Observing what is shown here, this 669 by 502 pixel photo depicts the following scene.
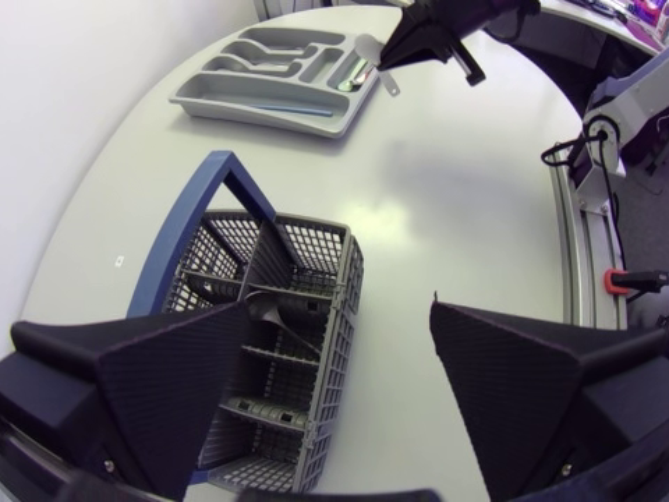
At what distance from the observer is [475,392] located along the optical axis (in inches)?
2.99

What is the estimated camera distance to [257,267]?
25.6cm

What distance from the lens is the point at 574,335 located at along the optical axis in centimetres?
5.1

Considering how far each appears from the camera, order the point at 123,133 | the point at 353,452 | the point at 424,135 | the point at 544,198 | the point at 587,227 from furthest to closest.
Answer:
the point at 123,133
the point at 424,135
the point at 544,198
the point at 587,227
the point at 353,452

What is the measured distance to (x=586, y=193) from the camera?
30.3cm

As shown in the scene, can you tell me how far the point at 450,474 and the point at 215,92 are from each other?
716 mm

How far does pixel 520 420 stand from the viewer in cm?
5.4

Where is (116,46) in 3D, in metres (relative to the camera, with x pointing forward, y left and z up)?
(0.497, 0.525, 0.471)

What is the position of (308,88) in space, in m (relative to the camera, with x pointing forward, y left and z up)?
(0.459, 0.042, 0.260)

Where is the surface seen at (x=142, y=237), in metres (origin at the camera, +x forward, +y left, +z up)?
(0.424, 0.296, 0.016)

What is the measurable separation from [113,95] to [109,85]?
0.029 meters

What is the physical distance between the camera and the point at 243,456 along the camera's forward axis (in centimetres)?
25.2

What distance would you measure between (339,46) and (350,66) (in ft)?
0.150

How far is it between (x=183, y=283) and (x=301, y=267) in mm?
129

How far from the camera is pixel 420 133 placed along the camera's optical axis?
438 mm

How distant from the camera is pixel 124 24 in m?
0.488

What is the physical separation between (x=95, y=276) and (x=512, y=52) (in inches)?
36.86

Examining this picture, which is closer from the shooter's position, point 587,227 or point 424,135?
point 587,227

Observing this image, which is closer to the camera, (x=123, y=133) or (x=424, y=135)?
(x=424, y=135)

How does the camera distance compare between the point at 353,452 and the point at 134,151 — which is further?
the point at 134,151

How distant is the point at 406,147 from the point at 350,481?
1.411 ft

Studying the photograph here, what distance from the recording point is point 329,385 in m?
0.222

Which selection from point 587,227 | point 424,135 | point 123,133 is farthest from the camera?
point 123,133
